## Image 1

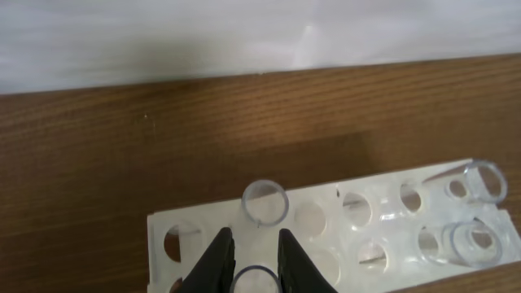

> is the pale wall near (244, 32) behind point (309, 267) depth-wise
Yes
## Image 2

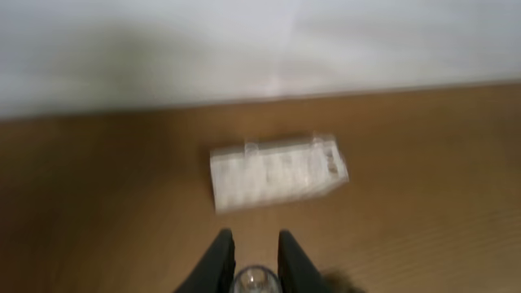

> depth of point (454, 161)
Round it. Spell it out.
Forty-nine centimetres
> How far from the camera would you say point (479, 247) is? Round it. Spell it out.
Forty-three centimetres
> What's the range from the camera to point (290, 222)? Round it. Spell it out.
Forty-one centimetres
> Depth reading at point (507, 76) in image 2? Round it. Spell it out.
Fifty-nine centimetres
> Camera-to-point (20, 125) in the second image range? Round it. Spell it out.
Forty centimetres
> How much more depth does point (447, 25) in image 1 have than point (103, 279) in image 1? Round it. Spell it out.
Seven centimetres
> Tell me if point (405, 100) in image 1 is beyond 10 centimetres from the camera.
Yes
